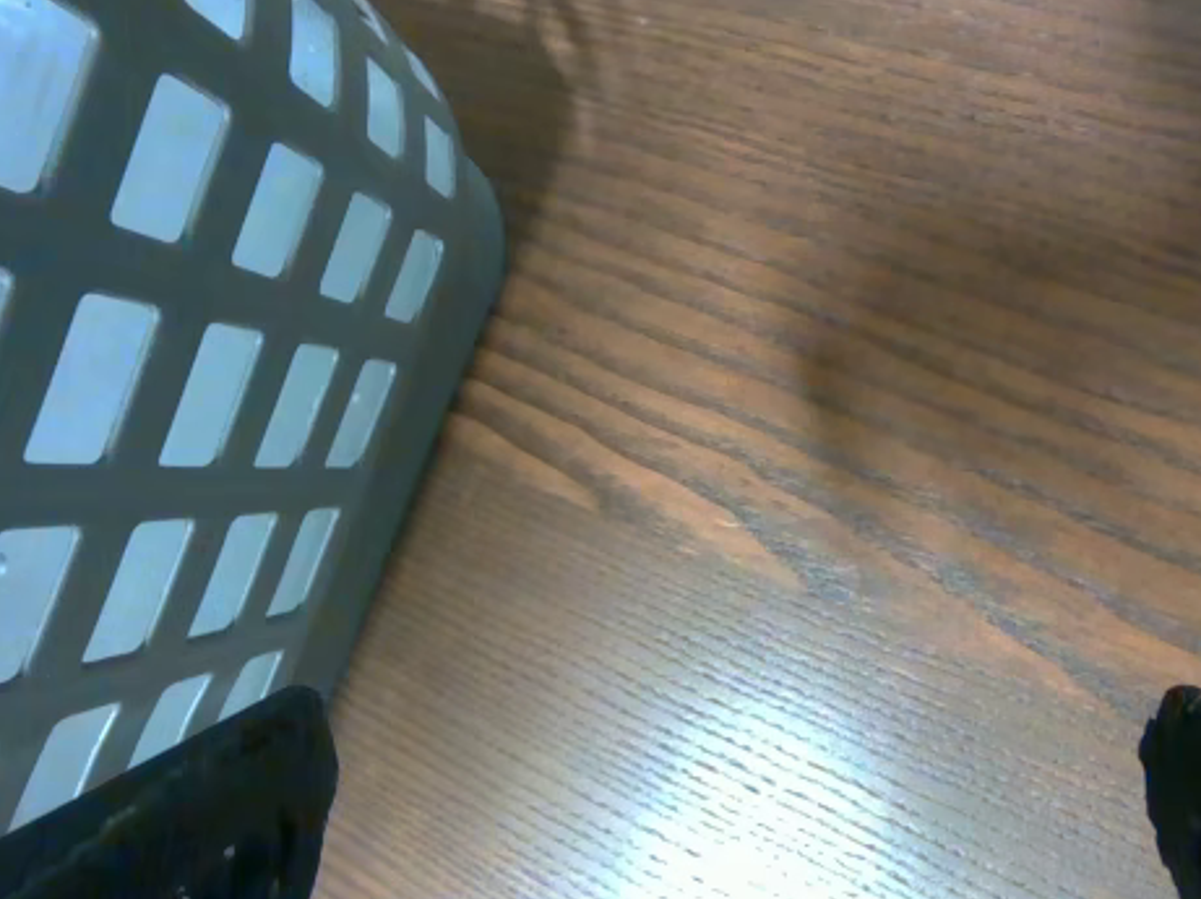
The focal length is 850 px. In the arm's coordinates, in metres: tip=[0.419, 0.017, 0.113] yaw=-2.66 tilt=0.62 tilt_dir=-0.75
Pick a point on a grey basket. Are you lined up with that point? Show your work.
Grey basket: pixel (126, 439)
Where the gripper would land if lowered vertically: (831, 633)
Gap right in the image ≈ -0.091 m
Gap up in the image ≈ 0.037 m
Image right, in the arm's axes = (cos(yaw), sin(yaw)) = (cos(-2.66), sin(-2.66)) = (-0.886, -0.463)
Image up, in the arm's axes = (-sin(yaw), cos(yaw)) = (0.463, -0.886)
Move = gap right × image right + gap up × image up = -0.091 × (-0.886, -0.463) + 0.037 × (0.463, -0.886) = (0.098, 0.009) m
Target = tip + move = (0.419, 0.017) + (0.098, 0.009) = (0.517, 0.026) m
Distance to move = √(0.098² + 0.009²) = 0.098 m
Lined up (within 0.02 m)? 0.098 ≥ 0.02, so no
